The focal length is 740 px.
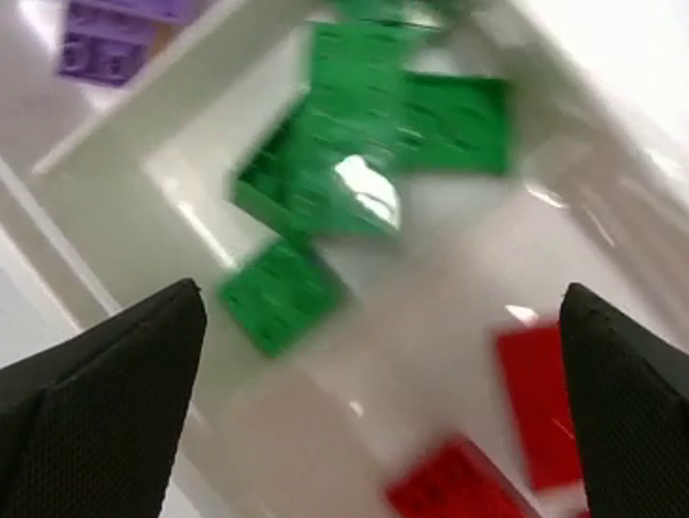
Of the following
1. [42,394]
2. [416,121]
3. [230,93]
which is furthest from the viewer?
[230,93]

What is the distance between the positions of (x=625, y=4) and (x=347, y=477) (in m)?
0.201

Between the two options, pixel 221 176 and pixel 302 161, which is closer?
pixel 302 161

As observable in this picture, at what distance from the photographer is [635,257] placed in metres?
0.253

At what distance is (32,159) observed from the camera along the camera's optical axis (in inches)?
8.78

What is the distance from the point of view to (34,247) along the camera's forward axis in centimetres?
19.9

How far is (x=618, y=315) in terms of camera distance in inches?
4.79

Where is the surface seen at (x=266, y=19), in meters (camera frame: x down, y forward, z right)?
(-0.075, 0.230, -0.024)

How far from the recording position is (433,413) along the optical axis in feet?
0.902

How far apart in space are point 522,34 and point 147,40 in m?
0.132

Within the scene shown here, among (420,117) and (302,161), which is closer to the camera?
(302,161)

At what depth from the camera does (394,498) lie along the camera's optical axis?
0.863 feet

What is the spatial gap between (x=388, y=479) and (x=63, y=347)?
0.193 m

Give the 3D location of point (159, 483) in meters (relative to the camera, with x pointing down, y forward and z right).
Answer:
(0.037, 0.129, -0.031)

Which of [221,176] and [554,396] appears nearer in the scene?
[554,396]

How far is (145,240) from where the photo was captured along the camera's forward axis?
261 millimetres

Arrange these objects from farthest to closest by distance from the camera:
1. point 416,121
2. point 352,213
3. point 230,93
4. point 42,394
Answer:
1. point 230,93
2. point 416,121
3. point 352,213
4. point 42,394

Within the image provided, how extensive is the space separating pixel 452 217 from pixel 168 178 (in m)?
0.105

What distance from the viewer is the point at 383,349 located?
27.3 cm

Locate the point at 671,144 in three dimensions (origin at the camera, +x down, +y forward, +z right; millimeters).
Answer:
(-40, 249, 115)

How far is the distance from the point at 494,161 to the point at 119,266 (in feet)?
0.403

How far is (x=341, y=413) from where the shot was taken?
280mm

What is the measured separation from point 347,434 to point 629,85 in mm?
164
